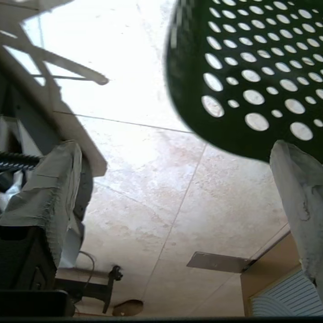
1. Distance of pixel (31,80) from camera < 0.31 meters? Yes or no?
no
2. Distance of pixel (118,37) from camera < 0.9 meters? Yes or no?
yes
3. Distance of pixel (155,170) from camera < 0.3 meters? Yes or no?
no
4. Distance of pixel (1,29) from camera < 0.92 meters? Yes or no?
yes
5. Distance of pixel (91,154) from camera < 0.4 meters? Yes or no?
no
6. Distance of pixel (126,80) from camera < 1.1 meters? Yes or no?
yes
